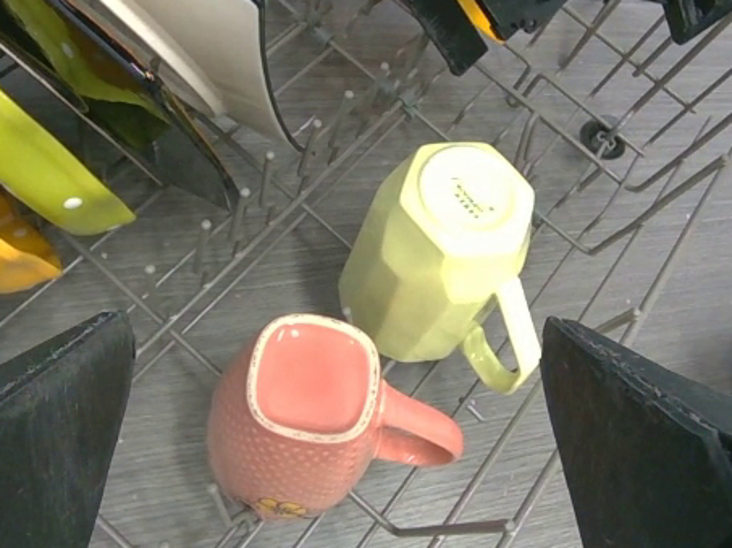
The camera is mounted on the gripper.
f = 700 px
With pixel rows counted downward from the top edge, which has the larger row number, the pale-yellow mug located at <438, 244> or the pink mug located at <301, 414>? -> the pink mug
If the pale-yellow mug located at <438, 244> is dragged toward the pink mug located at <301, 414>, which side of the pale-yellow mug located at <438, 244> trails, right or left? -> right
To touch the pale-yellow mug located at <438, 244> and then the pink mug located at <301, 414>, should the gripper travel to the left or right? -> left
